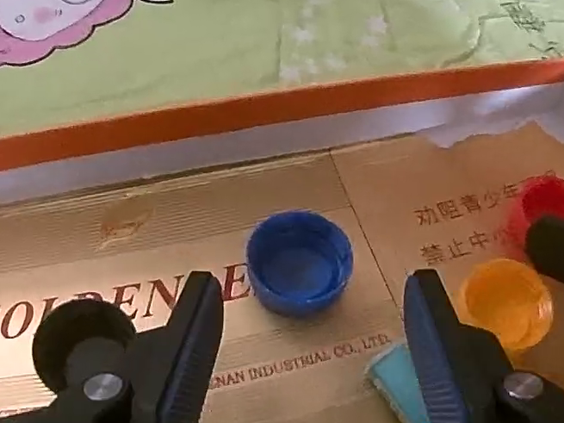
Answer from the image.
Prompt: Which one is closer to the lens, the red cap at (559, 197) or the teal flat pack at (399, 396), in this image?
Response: The teal flat pack

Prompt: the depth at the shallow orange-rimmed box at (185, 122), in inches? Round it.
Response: Roughly 6 in

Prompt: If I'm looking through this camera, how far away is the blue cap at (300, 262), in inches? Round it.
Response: Roughly 6 in

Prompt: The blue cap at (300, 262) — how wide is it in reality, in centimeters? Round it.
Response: Roughly 3 cm

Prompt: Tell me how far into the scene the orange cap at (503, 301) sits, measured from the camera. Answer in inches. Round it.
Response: Roughly 6 in

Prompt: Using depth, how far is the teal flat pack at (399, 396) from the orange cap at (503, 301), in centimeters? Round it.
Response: Roughly 5 cm

